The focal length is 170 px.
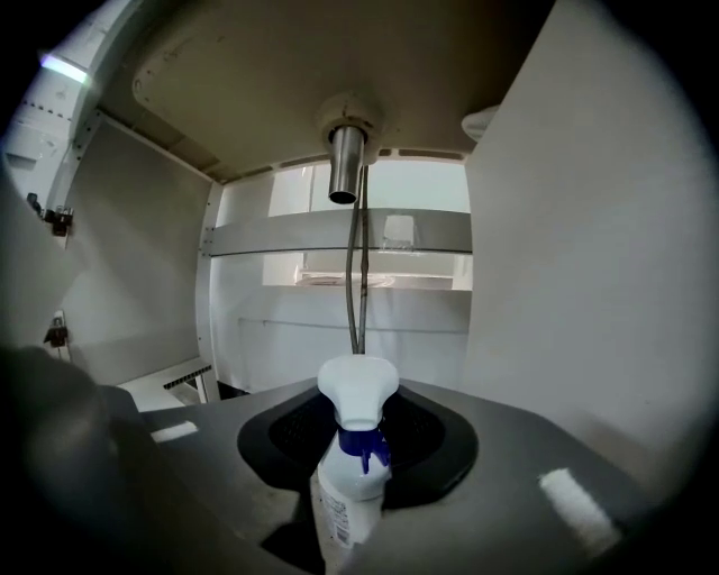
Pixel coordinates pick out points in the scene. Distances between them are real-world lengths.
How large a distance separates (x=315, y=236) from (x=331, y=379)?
30.8 centimetres

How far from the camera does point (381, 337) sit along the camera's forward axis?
365mm

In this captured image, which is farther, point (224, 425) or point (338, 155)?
point (338, 155)

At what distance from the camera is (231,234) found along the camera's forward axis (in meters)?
0.37

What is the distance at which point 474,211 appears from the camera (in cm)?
12.8

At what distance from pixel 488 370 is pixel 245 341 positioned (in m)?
0.53

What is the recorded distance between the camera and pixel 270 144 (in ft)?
0.63

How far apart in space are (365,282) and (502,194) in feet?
0.73

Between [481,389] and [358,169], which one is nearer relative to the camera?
[481,389]

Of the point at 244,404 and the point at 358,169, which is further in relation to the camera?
the point at 358,169

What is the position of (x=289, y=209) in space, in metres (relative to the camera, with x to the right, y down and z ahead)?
(-0.223, -0.256, 0.485)

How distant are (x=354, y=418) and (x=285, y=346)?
385 millimetres

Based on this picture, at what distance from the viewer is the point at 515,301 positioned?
8.2 cm

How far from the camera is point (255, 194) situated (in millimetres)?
396

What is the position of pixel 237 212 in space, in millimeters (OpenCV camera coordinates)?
(-352, -223, 402)

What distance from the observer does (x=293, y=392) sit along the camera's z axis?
79 millimetres

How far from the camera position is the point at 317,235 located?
33.4 centimetres

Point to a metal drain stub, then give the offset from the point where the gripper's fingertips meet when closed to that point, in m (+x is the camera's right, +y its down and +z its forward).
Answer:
[345,163], offset (-0.008, -0.185, 0.045)
